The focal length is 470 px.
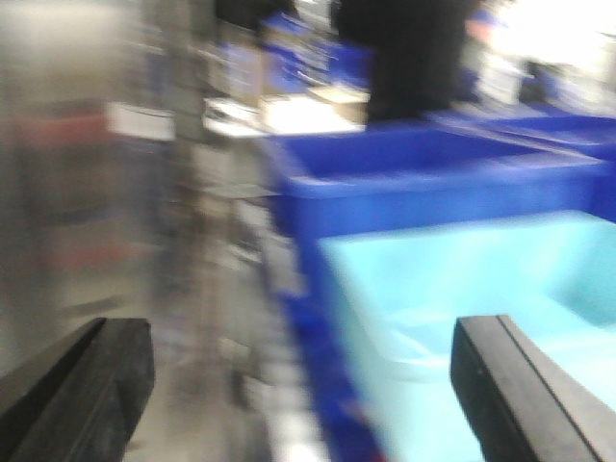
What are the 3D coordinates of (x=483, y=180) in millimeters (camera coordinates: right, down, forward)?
(202, -32, 517)

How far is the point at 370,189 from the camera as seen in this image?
49.6 centimetres

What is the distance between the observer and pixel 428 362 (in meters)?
0.301

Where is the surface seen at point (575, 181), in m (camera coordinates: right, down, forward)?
(0.324, -0.033, 0.559)

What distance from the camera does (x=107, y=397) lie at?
91mm

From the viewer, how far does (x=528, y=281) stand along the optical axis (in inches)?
22.45

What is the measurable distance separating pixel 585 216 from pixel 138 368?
60.5cm

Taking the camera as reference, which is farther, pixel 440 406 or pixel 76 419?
pixel 440 406

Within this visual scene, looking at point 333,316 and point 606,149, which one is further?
point 606,149

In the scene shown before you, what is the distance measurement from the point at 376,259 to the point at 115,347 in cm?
43.1

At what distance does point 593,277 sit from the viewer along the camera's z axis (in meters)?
0.550

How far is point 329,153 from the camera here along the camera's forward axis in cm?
83.5

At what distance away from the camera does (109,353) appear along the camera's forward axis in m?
0.101

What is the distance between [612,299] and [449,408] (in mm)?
320

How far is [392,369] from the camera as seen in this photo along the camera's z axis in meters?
0.324

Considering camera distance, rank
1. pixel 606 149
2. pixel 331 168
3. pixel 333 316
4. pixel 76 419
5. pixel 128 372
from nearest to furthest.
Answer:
pixel 76 419
pixel 128 372
pixel 333 316
pixel 606 149
pixel 331 168

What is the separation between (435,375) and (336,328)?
0.210m

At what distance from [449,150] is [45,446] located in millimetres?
845

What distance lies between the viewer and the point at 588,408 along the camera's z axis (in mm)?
80

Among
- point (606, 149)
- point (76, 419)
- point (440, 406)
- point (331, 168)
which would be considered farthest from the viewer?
point (331, 168)

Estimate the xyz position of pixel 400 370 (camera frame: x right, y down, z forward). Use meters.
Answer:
(0.068, 0.105, 0.314)

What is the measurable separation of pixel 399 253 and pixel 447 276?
0.074 m

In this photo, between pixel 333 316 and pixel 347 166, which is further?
pixel 347 166
